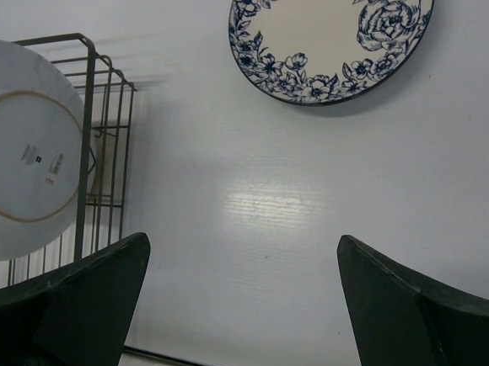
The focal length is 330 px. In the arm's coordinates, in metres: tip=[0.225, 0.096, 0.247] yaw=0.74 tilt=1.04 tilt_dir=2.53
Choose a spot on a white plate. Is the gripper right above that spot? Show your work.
White plate: pixel (30, 108)
Where the gripper would land: (324, 242)
Offset right in the picture ~ -0.246 m
Offset up in the picture ~ 0.125 m
Picture right, in the arm's axes = (cos(yaw), sin(yaw)) = (cos(0.74), sin(0.74)) = (0.738, 0.674)
Picture up, in the arm's axes = (-sin(yaw), cos(yaw)) = (-0.674, 0.738)
Move = offset right * picture right + offset up * picture up = -0.246 * (0.738, 0.674) + 0.125 * (-0.674, 0.738) = (-0.266, -0.074) m
Target = tip + move = (0.225, 0.096) + (-0.266, -0.074) = (-0.041, 0.022) m
Distance to move = sqrt((-0.266)**2 + (-0.074)**2) = 0.276 m
Lined up (within 0.02 m)? 0.276 >= 0.02, so no
